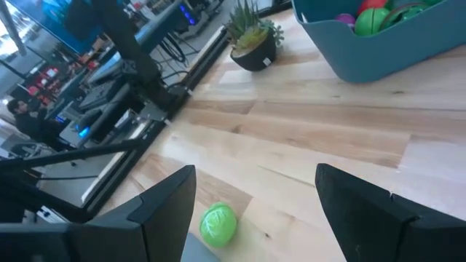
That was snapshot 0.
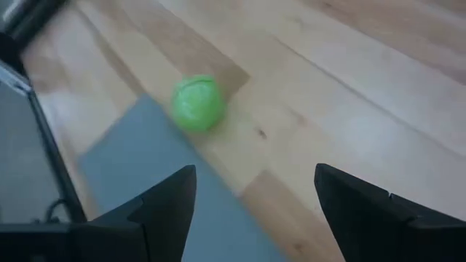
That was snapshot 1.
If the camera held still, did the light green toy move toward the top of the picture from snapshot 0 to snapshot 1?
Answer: Yes.
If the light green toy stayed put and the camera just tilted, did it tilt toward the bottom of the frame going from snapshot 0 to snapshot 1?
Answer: Yes.
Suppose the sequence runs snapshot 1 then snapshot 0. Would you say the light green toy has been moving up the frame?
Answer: No.
